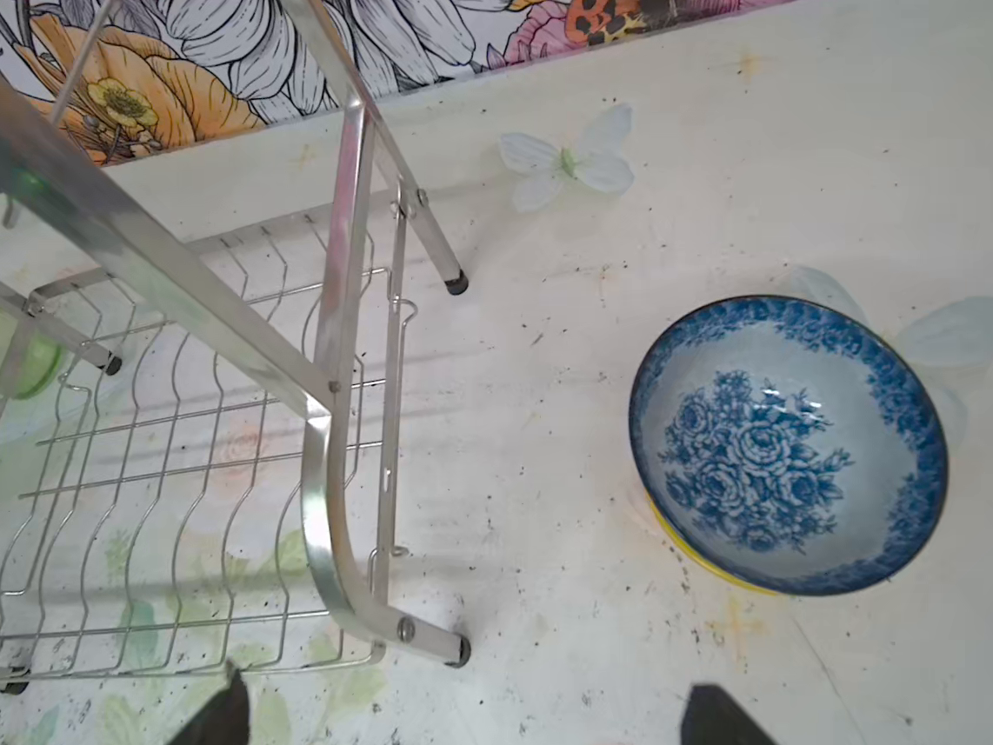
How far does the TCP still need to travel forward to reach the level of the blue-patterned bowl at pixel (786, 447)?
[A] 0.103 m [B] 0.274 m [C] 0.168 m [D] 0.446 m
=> [C]
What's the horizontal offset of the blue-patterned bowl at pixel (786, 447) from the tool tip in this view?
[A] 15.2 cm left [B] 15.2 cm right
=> [B]
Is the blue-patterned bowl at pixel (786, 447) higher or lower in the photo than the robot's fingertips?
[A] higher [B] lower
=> [A]
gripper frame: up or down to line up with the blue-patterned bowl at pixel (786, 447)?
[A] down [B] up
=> [A]
